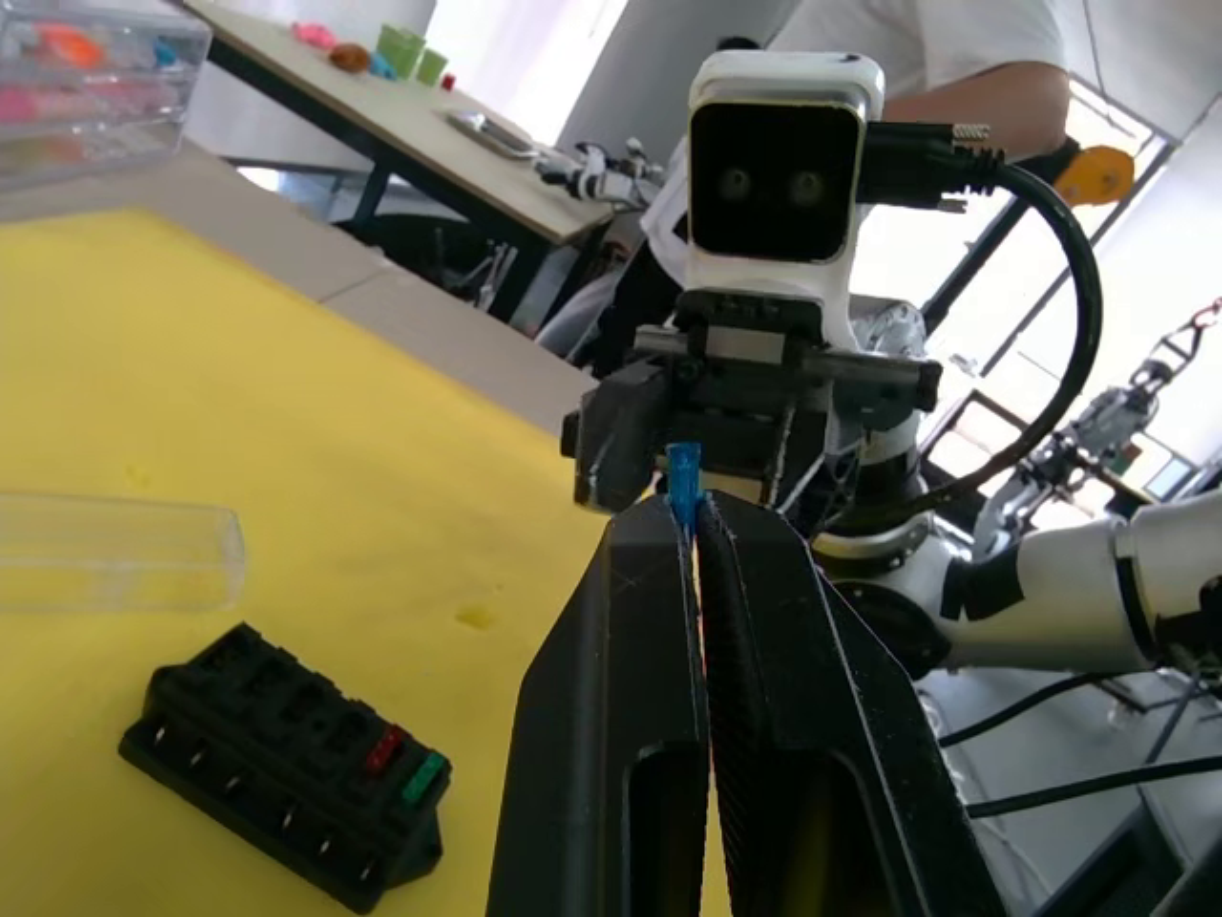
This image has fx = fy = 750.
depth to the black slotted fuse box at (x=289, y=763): 0.216 meters.
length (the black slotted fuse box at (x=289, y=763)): 0.105 meters.
